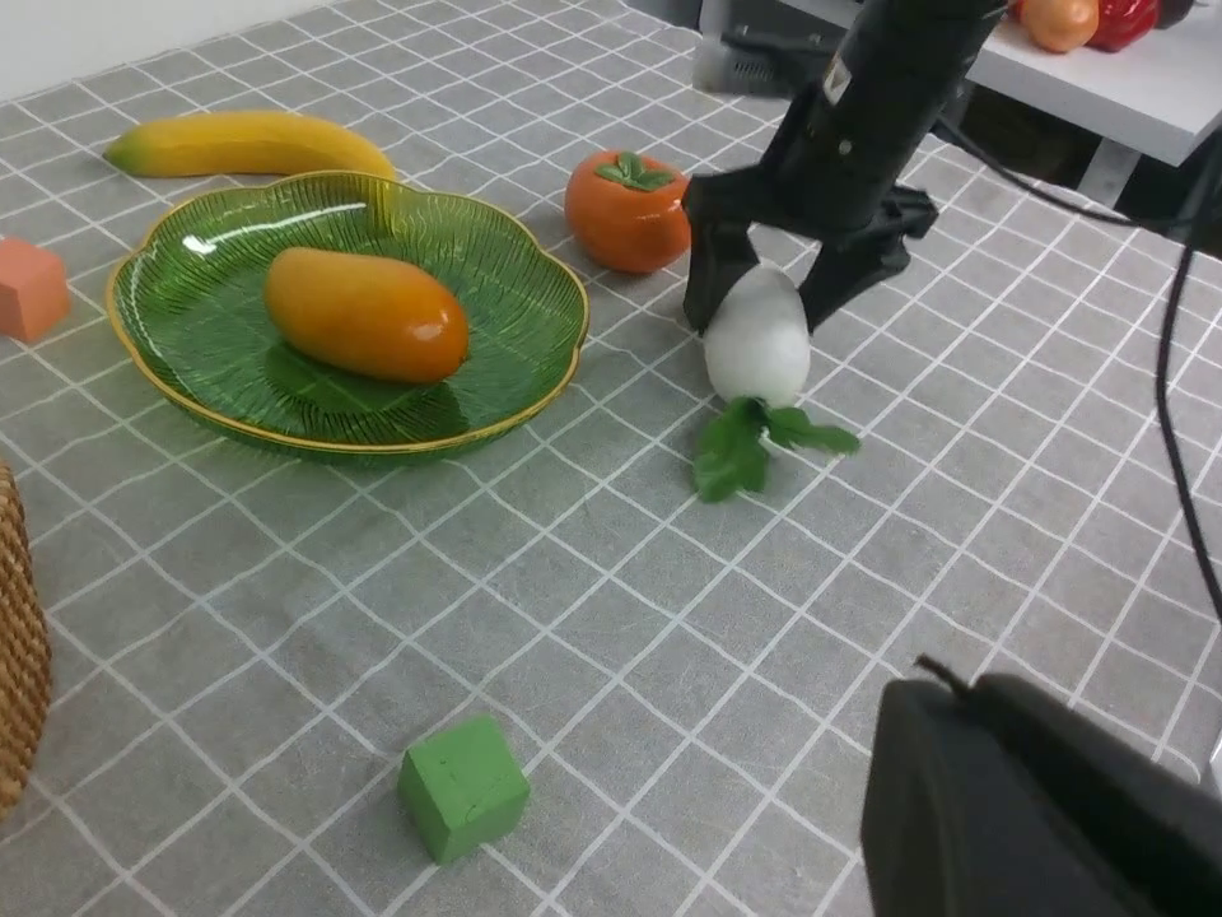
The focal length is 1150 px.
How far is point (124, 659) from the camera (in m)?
0.492
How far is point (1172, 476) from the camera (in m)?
0.687
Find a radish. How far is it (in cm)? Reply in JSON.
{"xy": [756, 339], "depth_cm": 61.3}
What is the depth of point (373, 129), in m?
0.895
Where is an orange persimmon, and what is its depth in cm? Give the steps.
Location: (626, 218)
Edge pixels: (627, 152), (627, 271)
Size in the image = 271 - 152 = 119 px
Physical size ≈ 7.9 cm
Distance = focal length * physical size / size in the image = 1150 * 7.9 / 119 = 76.3 cm
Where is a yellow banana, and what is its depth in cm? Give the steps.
Location: (213, 142)
Edge pixels: (112, 142), (374, 145)
Size in the image = sqrt((374 - 112)^2 + (145 - 142)^2) = 262 px
Physical size ≈ 17.8 cm
Distance = focal length * physical size / size in the image = 1150 * 17.8 / 262 = 78.1 cm
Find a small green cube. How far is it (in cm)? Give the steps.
Location: (462, 781)
Edge pixels: (435, 734), (490, 840)
Size in the image = sqrt((490 - 435)^2 + (840 - 734)^2) = 119 px
Physical size ≈ 4.5 cm
Distance = focal length * physical size / size in the image = 1150 * 4.5 / 119 = 43.5 cm
